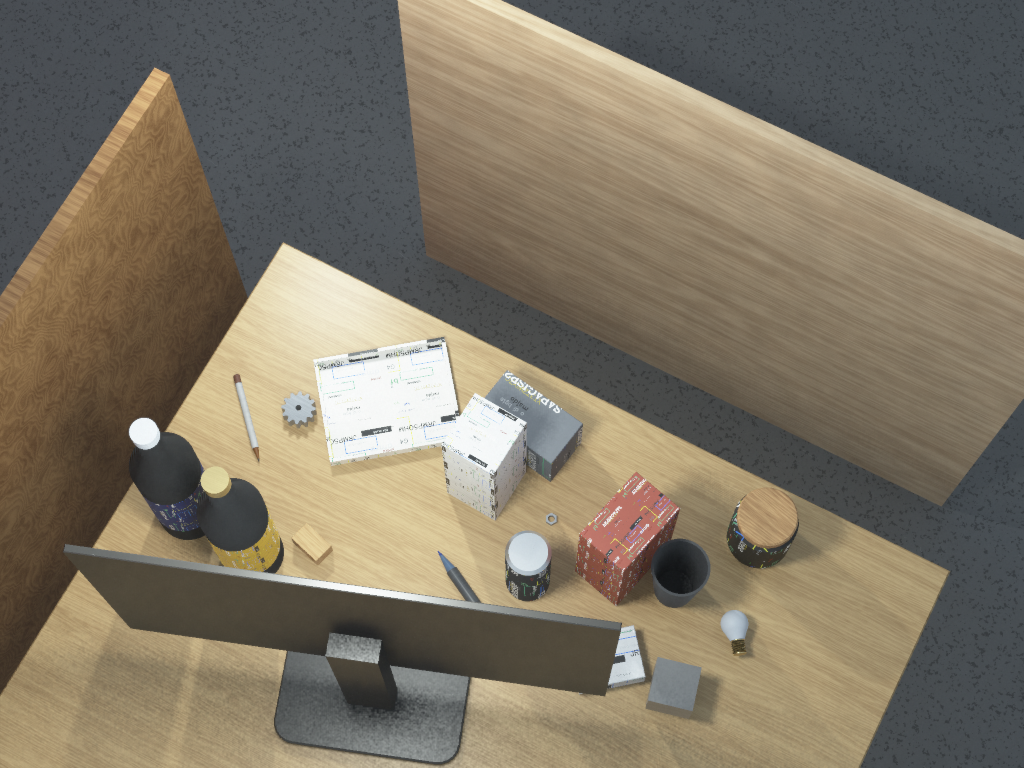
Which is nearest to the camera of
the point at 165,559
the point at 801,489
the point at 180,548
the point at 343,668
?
the point at 165,559

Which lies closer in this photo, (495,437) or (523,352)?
(495,437)

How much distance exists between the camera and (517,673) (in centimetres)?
200.1

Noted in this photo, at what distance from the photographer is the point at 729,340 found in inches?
112.02

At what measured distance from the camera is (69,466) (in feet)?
7.802

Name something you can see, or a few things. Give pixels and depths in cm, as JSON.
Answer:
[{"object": "bottle", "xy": [167, 477], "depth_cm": 206.3}, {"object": "can", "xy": [528, 565], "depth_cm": 210.8}]

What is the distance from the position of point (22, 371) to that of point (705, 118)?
869 millimetres

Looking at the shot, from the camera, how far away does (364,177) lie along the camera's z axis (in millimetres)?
3218

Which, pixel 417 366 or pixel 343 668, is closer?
pixel 343 668

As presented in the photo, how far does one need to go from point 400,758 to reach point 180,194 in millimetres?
741

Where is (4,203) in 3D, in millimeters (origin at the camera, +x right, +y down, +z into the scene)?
(-874, -311, 3202)

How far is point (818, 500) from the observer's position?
3016 millimetres

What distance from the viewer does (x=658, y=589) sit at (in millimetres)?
2156

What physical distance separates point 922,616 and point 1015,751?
0.771 meters

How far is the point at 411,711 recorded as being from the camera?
217.5 centimetres

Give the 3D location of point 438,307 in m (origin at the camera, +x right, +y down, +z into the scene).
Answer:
(-0.124, -0.129, 3.134)

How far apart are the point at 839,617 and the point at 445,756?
1.631ft

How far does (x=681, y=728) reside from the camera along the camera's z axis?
2.178 metres
